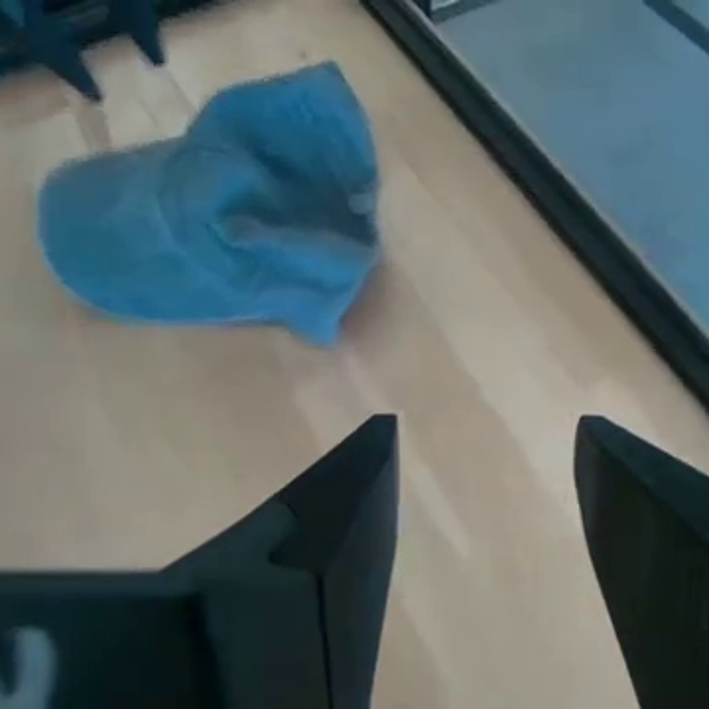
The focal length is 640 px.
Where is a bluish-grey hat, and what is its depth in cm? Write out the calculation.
Pixel: (209, 227)
Edges: (55, 273), (377, 191)
Span in the image = sqrt((377 - 55)^2 + (273 - 191)^2) = 332 px
Actual span: about 20.0 cm
Depth = focal length * actual span / span in the image = 640 * 20.0 / 332 = 38.6 cm
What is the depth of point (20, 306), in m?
0.393
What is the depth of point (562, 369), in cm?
36.8
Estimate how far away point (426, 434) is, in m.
0.351
